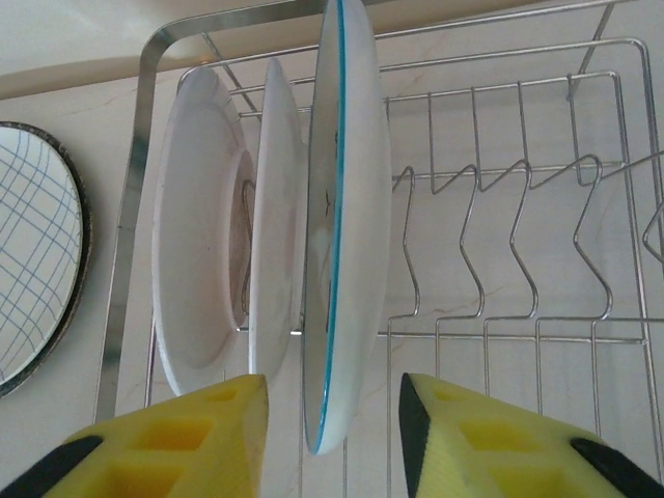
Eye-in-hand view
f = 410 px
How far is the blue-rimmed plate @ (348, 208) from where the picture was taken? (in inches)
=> 4.0 inches
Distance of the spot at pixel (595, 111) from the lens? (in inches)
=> 11.1 inches
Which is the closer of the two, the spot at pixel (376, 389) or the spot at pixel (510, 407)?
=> the spot at pixel (510, 407)
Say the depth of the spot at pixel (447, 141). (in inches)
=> 12.0 inches
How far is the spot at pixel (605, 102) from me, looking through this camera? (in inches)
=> 11.0 inches
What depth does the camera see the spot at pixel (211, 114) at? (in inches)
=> 7.0 inches
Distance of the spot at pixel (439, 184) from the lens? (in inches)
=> 11.9 inches
